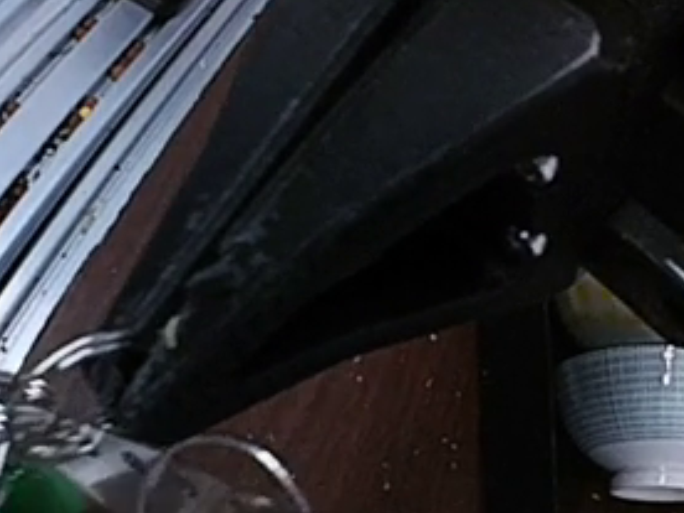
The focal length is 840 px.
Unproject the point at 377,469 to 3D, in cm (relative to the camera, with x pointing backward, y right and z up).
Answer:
(-37.7, 1.7, -9.7)

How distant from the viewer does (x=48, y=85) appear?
0.40 m

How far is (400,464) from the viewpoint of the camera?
1.256ft

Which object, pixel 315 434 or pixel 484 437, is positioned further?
pixel 484 437

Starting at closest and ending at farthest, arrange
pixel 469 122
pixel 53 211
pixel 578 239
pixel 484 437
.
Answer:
pixel 469 122 < pixel 578 239 < pixel 53 211 < pixel 484 437

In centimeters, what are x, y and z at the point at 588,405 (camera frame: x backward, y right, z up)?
(-37.3, 11.4, -6.7)

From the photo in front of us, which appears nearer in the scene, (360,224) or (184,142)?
(360,224)

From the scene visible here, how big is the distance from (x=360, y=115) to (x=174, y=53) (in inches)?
14.59

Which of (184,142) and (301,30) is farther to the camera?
(184,142)

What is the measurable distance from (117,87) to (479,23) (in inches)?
13.89

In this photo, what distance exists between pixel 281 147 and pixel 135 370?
0.03 m

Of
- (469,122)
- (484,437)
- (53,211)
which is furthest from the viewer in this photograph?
(484,437)

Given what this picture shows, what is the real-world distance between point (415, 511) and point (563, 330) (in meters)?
0.12

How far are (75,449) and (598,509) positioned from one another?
36.1 centimetres

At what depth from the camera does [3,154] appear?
0.37 m

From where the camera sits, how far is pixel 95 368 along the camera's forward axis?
107mm

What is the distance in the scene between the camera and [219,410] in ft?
0.37

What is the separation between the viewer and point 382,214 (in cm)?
9.6

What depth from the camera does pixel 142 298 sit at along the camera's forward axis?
105mm

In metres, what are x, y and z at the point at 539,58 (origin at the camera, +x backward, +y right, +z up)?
(-0.089, 0.021, 0.022)

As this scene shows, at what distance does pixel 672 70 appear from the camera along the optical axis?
0.341 feet

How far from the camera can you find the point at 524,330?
385 mm

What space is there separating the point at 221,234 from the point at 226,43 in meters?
0.38
